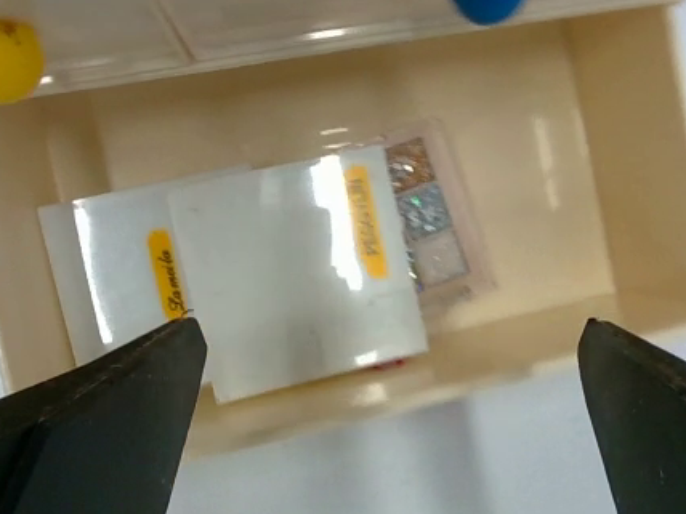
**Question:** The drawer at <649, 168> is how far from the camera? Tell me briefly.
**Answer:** The scene depth at the drawer at <649, 168> is 224 millimeters.

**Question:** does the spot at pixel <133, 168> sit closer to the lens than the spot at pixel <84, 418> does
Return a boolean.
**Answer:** False

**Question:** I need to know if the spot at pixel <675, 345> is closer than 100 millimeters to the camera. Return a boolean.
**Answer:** False

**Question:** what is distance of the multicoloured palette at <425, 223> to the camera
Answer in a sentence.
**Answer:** Looking through the camera, the multicoloured palette at <425, 223> is about 261 millimeters away.

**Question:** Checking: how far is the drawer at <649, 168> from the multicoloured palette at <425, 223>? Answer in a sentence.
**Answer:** The straight-line distance between the drawer at <649, 168> and the multicoloured palette at <425, 223> is 89 millimeters.

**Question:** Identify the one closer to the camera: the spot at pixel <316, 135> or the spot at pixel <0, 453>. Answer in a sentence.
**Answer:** Between the spot at pixel <316, 135> and the spot at pixel <0, 453>, the one more in the foreground is the spot at pixel <0, 453>.

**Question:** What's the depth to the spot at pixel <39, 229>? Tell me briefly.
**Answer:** The depth of the spot at pixel <39, 229> is 224 millimeters.

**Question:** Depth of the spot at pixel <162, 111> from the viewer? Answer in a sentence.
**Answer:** From the look of it, the spot at pixel <162, 111> is 253 millimeters from the camera.

